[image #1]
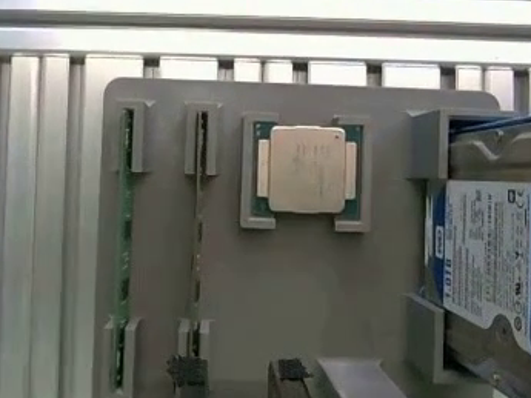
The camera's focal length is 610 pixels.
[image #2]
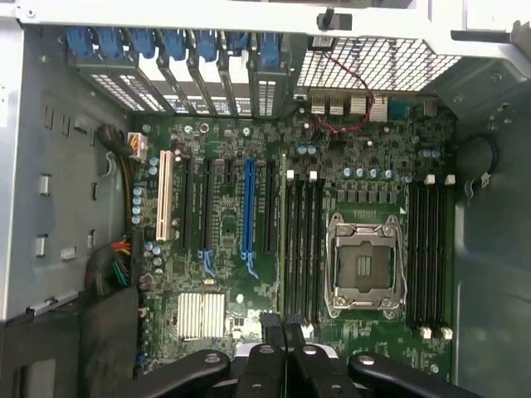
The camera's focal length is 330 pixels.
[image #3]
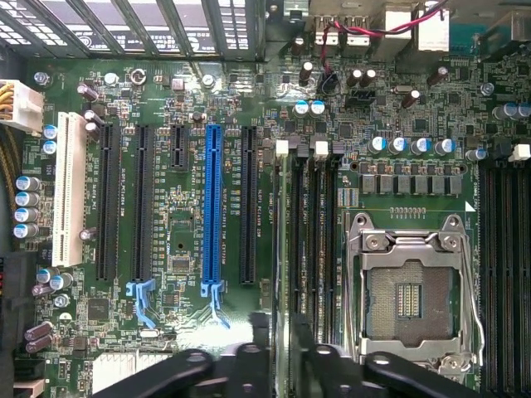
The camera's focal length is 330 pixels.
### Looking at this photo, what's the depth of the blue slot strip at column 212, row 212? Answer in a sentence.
From the viewpoint of this photo, the blue slot strip at column 212, row 212 is 0.190 metres away.

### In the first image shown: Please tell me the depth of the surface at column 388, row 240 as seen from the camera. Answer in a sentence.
The distance from the camera to the surface at column 388, row 240 is 0.324 metres.

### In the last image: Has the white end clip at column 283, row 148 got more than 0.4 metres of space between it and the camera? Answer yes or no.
no

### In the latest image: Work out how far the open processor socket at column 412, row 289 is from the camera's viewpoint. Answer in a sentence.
The camera is separated from the open processor socket at column 412, row 289 by 0.193 metres.

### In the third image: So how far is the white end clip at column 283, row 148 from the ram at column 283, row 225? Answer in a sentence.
The segment joining the white end clip at column 283, row 148 and the ram at column 283, row 225 has a length of 0.046 metres.

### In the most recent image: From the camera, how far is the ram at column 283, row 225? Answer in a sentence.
The distance between the lens and the ram at column 283, row 225 is 0.193 metres.

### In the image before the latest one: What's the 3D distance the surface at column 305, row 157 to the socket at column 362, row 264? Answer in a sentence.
The distance of the surface at column 305, row 157 from the socket at column 362, row 264 is about 0.120 metres.

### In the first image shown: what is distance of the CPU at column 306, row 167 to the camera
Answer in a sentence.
Along the camera's viewing axis, the CPU at column 306, row 167 is 0.304 metres out.

